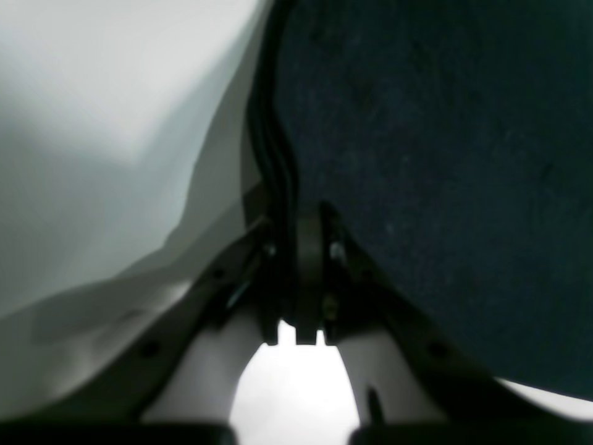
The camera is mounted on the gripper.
point column 18, row 135 range from camera: 94 mm
camera-to-point column 130, row 73 distance: 104 mm
viewer distance to point column 125, row 61: 103 mm
point column 230, row 22 camera distance: 119 mm
Distance (point column 130, row 73, point column 510, row 342): 199 mm
estimated depth of point column 42, row 225: 101 mm
distance camera to point column 179, row 105: 113 mm
